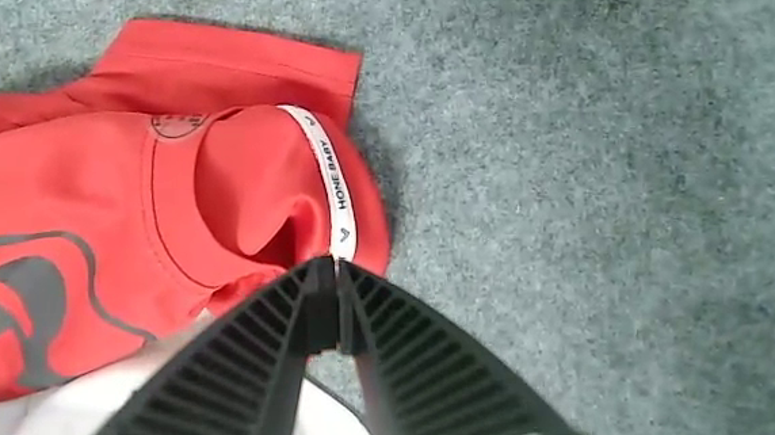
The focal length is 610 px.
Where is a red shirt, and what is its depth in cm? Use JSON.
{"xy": [92, 193], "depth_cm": 21.8}
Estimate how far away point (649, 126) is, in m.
0.24
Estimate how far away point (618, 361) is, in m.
0.25
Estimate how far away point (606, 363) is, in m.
0.25
